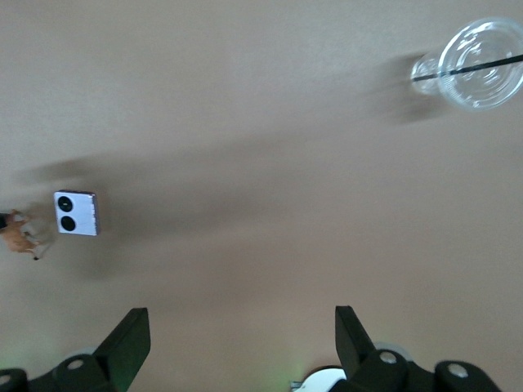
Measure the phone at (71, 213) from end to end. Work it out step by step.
True size ≈ 8.1 cm
Endpoints: (55, 213), (96, 213)
Size in pixels = 96 − 55 = 41 px
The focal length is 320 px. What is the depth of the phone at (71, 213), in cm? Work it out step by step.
Depth = focal length × true size ÷ size in pixels = 320 × 8.1 ÷ 41 = 63.2 cm
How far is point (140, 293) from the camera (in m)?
0.656
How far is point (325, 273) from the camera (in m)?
0.600
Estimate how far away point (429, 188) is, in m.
0.532
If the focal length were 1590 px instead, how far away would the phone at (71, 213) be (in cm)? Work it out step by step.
Depth = focal length × true size ÷ size in pixels = 1590 × 8.1 ÷ 41 = 314.1 cm
